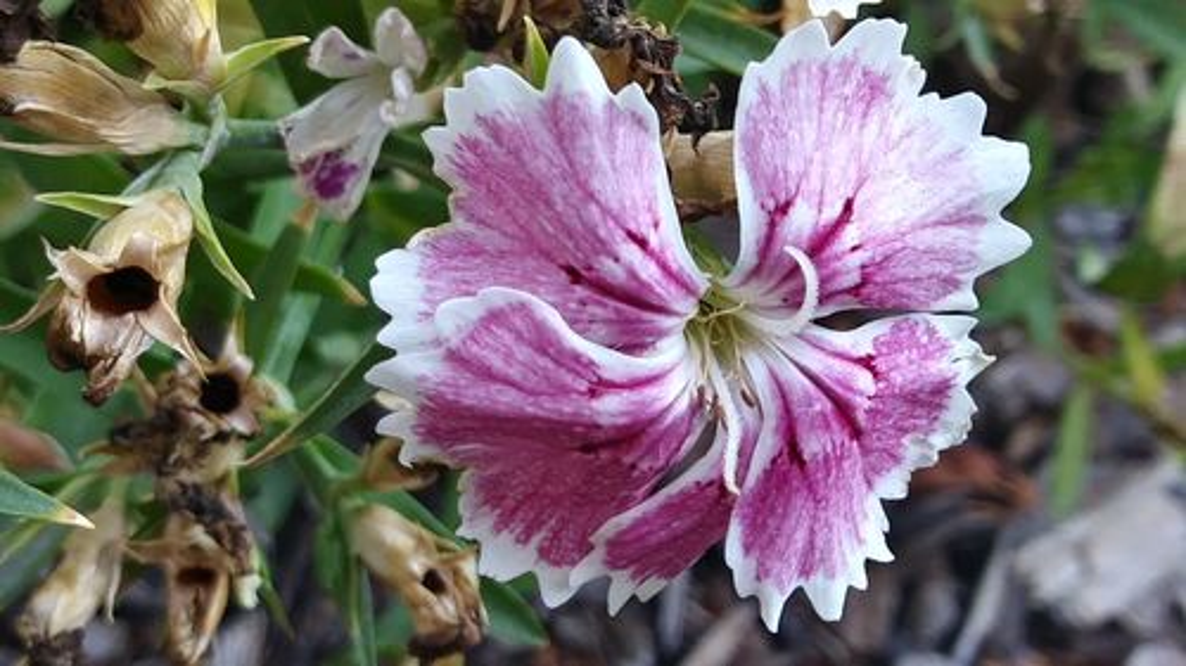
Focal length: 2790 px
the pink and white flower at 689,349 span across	4 centimeters
